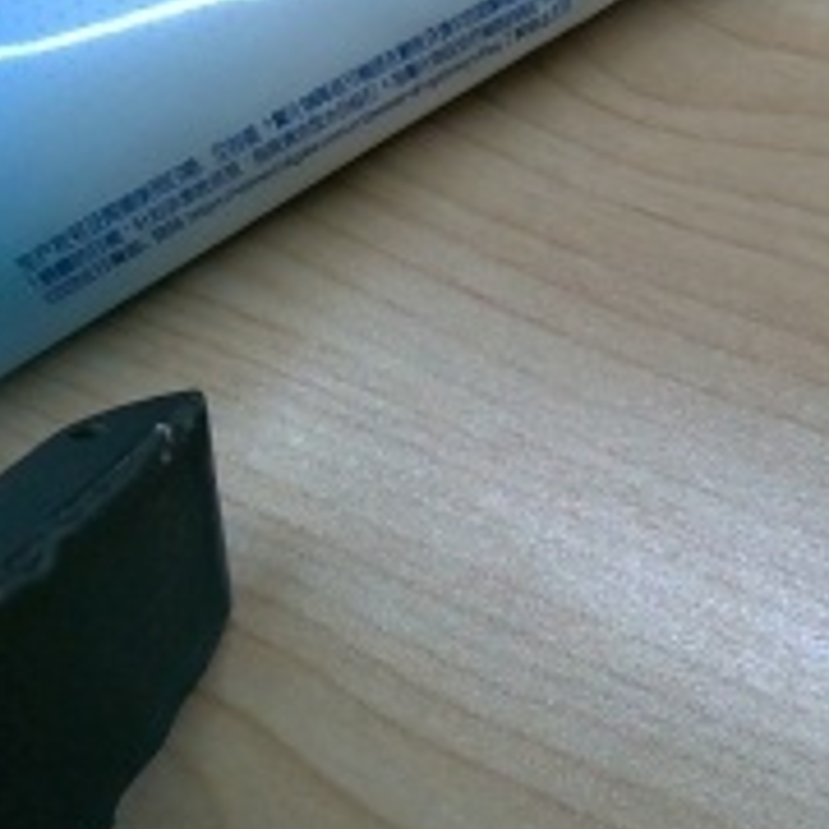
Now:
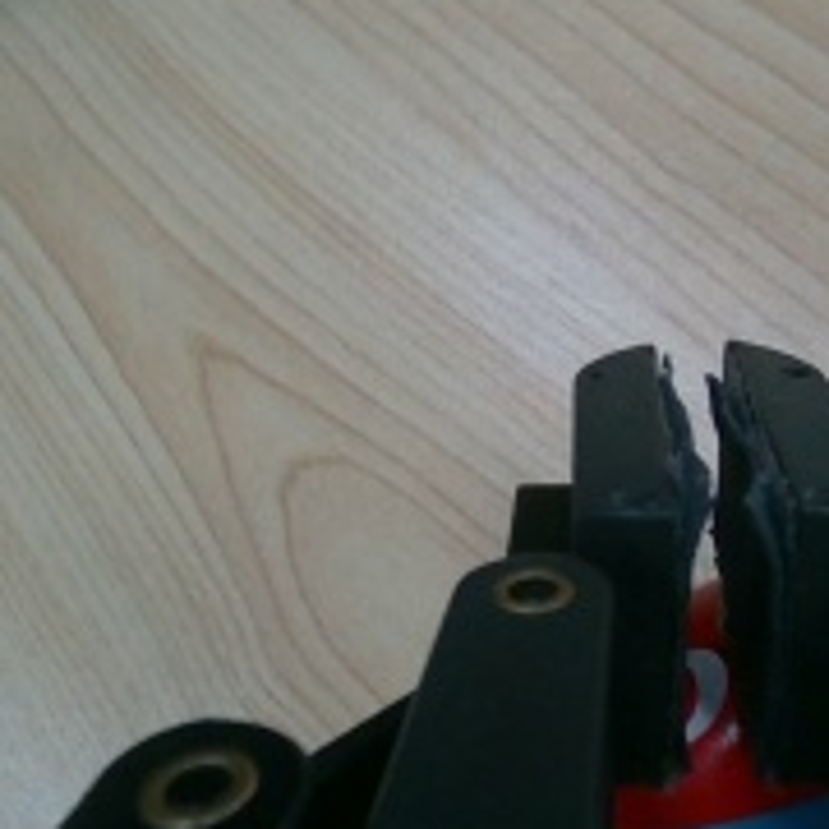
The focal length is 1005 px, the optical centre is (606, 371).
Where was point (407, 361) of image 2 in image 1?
out of view
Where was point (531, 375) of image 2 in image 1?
out of view
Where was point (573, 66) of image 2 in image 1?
out of view
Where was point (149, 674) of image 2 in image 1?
out of view
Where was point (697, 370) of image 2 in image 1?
out of view
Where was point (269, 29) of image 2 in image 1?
out of view
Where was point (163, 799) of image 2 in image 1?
on the gripper
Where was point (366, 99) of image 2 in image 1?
out of view
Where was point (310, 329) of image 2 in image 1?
out of view
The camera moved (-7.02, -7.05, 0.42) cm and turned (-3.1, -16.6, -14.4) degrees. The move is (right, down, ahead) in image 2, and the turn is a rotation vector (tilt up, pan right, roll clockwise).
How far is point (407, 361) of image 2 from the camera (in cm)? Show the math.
Same point in image 1: out of view, so can't triangulate
Estimated depth ≈ 16.0 cm
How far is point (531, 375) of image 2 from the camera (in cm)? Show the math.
Same point in image 1: out of view, so can't triangulate
Estimated depth ≈ 15.5 cm
